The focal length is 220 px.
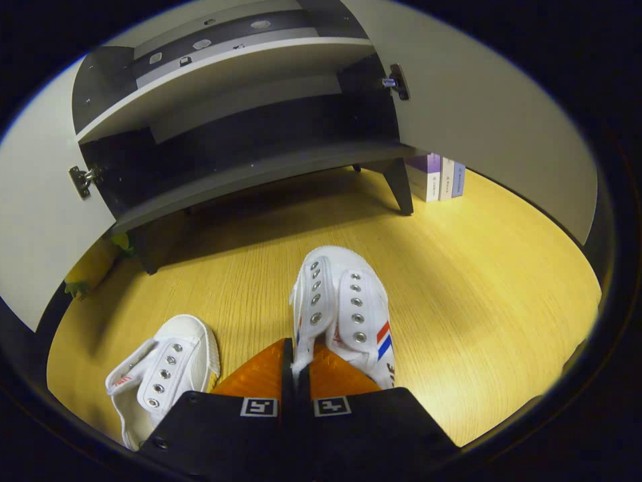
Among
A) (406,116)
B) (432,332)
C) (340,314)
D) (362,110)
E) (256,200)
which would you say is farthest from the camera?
(256,200)

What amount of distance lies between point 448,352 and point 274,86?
0.63m

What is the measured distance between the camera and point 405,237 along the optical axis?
0.981ft

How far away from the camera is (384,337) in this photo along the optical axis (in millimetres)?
124

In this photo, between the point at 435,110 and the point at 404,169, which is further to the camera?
the point at 404,169

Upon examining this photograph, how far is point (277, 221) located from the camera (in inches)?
15.28

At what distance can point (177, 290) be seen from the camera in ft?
0.89

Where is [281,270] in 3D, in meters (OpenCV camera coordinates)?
(-0.052, 0.044, 0.282)

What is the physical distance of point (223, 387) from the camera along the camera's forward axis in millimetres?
71

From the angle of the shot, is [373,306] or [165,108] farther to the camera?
[165,108]

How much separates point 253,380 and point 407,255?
0.25 meters

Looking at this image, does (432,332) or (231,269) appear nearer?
(432,332)

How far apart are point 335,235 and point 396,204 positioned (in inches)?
5.89

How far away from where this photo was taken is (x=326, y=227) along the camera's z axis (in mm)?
348

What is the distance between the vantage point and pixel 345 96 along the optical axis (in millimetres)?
395

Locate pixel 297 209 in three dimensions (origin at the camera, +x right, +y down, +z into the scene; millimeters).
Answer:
(-44, -69, 412)

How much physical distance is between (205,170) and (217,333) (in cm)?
32.9

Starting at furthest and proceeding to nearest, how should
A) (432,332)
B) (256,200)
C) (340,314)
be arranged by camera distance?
1. (256,200)
2. (432,332)
3. (340,314)

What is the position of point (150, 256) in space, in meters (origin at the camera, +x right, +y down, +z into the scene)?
(-0.314, 0.032, 0.305)

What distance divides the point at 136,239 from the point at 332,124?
52.1 centimetres

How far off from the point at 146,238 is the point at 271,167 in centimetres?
28.3

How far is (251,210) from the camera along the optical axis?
1.451 feet

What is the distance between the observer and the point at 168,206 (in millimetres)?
221
